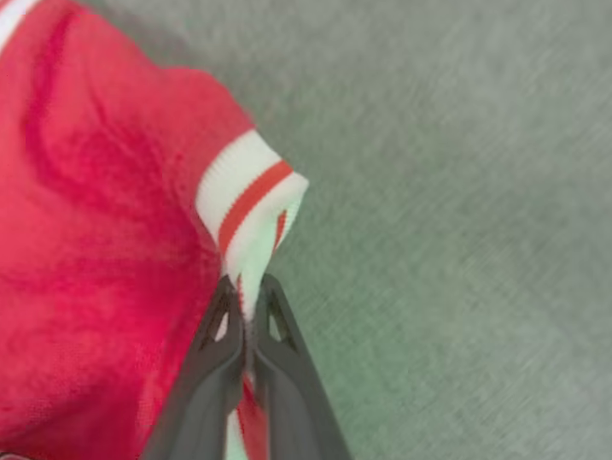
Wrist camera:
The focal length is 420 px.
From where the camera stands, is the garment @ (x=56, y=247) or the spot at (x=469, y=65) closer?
garment @ (x=56, y=247)

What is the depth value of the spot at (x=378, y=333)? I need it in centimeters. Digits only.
14.0

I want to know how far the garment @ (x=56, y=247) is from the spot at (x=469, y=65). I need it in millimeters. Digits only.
134

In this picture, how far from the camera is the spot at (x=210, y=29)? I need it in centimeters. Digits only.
11.8

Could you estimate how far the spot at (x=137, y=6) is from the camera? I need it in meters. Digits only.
0.113

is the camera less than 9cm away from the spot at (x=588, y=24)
No

